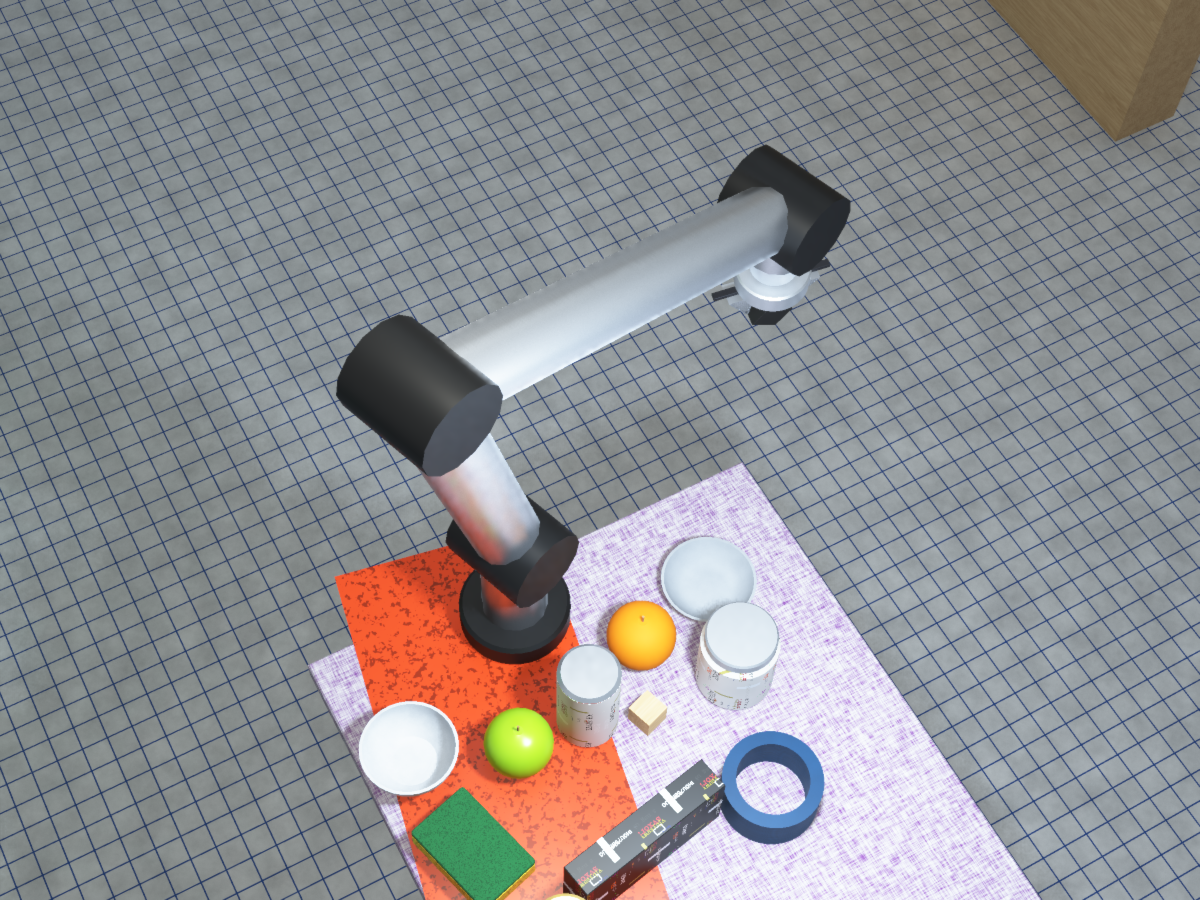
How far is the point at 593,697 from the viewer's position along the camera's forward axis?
1793 mm

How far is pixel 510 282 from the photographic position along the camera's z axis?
3.27 meters

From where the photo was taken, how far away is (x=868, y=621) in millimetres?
2926

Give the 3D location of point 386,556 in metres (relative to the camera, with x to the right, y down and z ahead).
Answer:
(-0.353, 0.176, 2.969)

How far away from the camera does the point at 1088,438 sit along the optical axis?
312.1cm

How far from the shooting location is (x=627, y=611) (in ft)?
6.26

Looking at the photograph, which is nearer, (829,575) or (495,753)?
(495,753)

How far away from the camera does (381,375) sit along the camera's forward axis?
4.698 feet

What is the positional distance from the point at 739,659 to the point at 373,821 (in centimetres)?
107.3

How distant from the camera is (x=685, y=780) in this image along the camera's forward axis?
70.29 inches

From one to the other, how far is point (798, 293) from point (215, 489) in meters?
1.44

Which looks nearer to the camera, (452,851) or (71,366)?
(452,851)

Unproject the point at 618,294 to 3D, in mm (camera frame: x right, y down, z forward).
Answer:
(16, -137, 1587)

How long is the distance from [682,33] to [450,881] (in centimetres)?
222.4

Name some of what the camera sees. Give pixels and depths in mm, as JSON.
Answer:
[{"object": "bowl", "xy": [408, 748], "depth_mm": 1886}]

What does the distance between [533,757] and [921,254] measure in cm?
177.1

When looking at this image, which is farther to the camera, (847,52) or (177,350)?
(847,52)

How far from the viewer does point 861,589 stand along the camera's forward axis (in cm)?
295.6
